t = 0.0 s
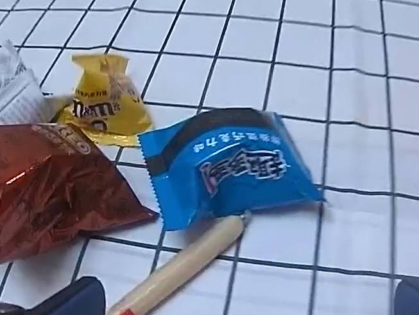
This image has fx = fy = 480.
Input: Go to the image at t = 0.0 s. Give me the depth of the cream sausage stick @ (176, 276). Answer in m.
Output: around 0.210 m
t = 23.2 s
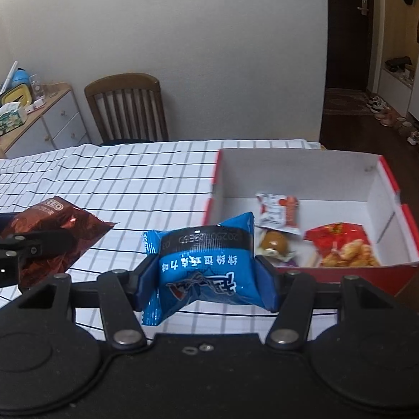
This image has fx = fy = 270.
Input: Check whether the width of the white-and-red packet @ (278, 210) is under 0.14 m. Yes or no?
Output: yes
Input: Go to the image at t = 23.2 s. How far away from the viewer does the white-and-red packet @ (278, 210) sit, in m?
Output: around 0.403 m
